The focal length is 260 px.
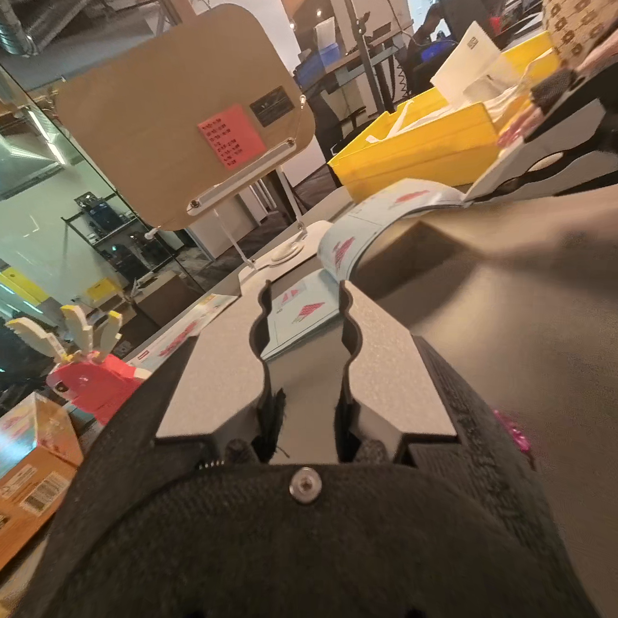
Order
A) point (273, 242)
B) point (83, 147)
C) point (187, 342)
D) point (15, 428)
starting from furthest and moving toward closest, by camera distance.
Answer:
point (273, 242) → point (83, 147) → point (15, 428) → point (187, 342)

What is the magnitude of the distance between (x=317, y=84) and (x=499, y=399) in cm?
250.6

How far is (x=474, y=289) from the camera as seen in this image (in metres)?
0.23

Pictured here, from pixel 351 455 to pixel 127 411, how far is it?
149 millimetres

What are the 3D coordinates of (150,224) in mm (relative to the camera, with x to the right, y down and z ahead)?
(-244, -130, 398)

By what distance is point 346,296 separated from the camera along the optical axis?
0.406 feet

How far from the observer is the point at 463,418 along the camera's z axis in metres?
0.07

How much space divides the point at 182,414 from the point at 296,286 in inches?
12.82

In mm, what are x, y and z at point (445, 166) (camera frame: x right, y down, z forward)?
(202, -211, 382)

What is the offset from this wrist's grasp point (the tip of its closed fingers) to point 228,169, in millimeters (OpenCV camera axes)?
(-133, -215, 274)

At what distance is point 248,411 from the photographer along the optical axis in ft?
0.22

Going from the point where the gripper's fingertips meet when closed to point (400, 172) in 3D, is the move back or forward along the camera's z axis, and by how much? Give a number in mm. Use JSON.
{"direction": "forward", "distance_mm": 282}

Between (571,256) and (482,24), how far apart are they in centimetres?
240.6

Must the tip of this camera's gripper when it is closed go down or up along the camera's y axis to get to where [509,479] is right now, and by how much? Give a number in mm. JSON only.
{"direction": "down", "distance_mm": 51}

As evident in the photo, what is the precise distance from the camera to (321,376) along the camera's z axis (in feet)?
0.79

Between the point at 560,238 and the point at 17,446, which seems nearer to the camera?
the point at 560,238

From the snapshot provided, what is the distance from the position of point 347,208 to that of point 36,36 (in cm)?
366.5

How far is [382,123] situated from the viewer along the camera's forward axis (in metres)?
0.57

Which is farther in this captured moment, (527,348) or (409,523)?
(527,348)

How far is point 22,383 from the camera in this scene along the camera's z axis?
2894mm

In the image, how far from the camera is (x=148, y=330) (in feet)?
8.85

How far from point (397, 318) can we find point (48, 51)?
4374 mm

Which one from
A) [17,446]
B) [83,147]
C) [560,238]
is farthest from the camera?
[83,147]

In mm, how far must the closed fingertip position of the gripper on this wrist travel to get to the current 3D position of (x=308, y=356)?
133

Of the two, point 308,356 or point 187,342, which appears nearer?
point 187,342

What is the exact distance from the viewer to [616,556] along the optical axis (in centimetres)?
10.0

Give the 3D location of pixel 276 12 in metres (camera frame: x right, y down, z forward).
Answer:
(-0.546, -5.051, 4.420)
